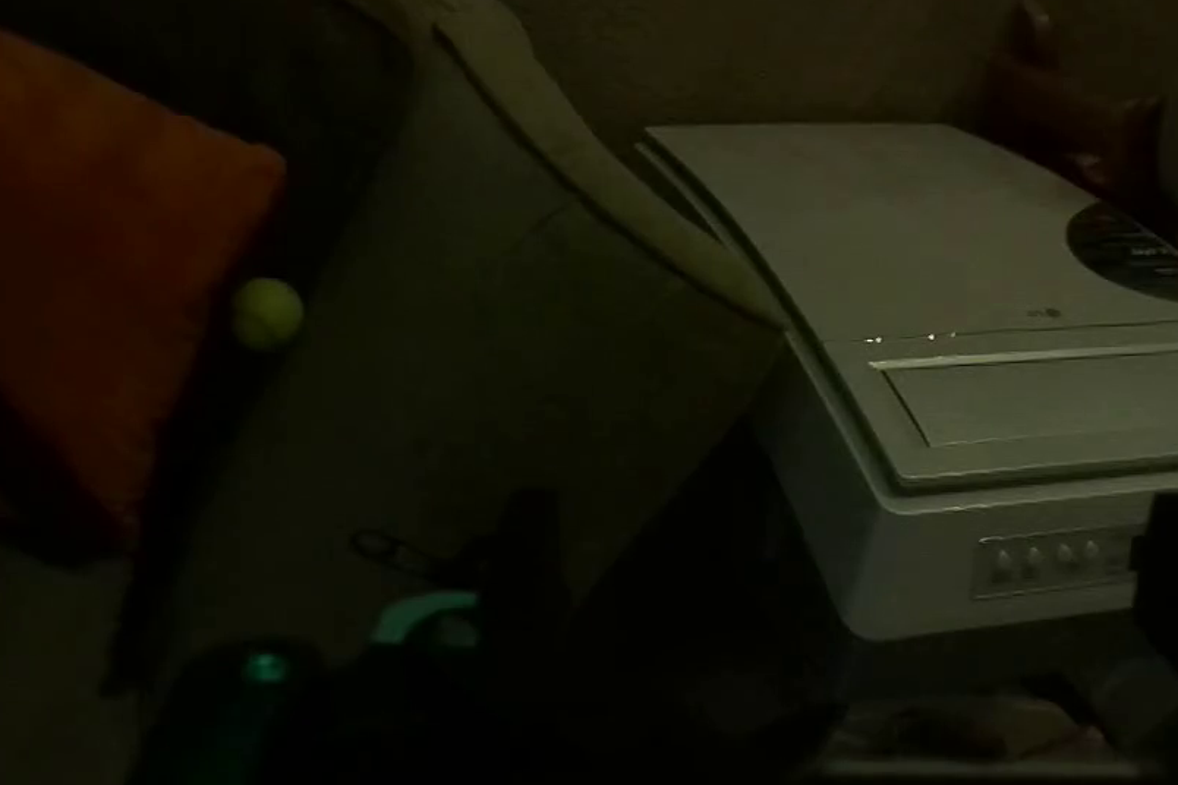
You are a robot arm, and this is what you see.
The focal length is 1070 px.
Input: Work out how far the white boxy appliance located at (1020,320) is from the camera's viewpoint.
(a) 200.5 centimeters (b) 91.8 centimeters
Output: (b) 91.8 centimeters
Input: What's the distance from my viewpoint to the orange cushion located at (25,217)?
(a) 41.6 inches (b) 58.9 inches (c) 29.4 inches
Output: (c) 29.4 inches
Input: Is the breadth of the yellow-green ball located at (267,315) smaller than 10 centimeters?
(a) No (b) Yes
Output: (b) Yes
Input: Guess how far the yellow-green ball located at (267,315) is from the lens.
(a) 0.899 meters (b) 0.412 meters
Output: (a) 0.899 meters
